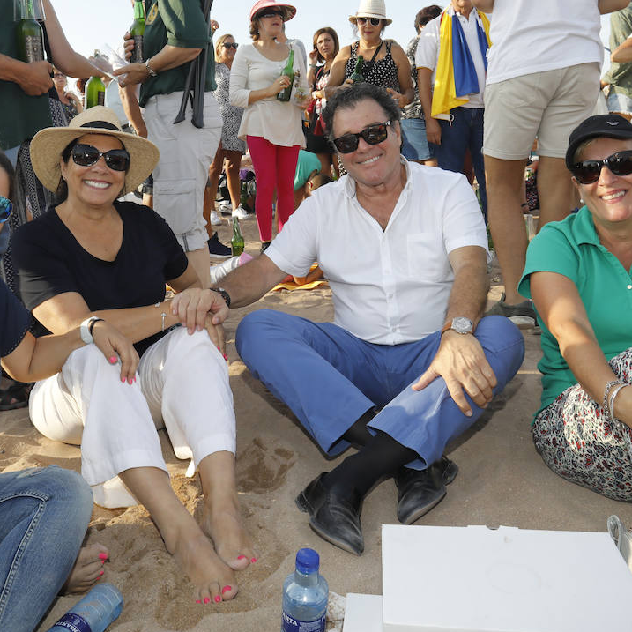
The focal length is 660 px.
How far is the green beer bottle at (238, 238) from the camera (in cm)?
679.7
